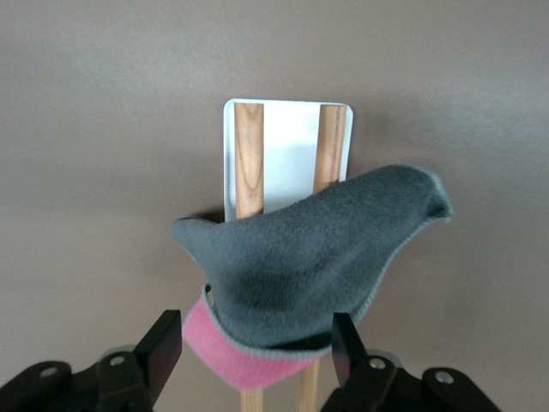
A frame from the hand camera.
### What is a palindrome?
A palindrome is a word or phrase that reads the same forwards and backwards.

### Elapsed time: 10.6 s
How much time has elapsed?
10.6 s

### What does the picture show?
A dark grey cloth and a pink cloth lie draped over two wooden bars with a white panel behind them, and black gripper fingers are at the bottom.

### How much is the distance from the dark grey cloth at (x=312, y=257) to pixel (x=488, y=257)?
About 22.9 centimetres

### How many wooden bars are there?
Two

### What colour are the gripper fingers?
Black

